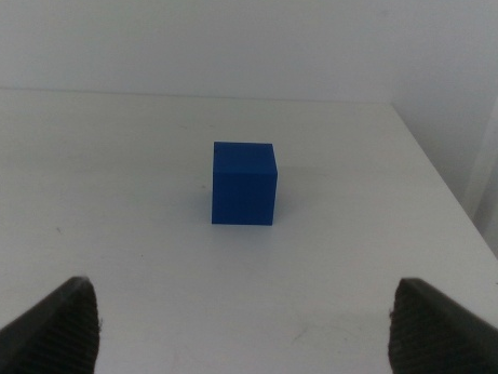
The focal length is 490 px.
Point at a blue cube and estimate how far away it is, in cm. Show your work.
Position in the image: (244, 184)
Opposite edges: (243, 223), (245, 142)
Apparent size = √((245 - 243)² + (223 - 142)²) = 81 px
True size ≈ 6.8 cm
Depth = focal length × true size / apparent size = 490 × 6.8 / 81 = 41.1 cm
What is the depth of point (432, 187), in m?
0.463
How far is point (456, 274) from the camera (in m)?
0.359
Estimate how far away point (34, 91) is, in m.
0.646
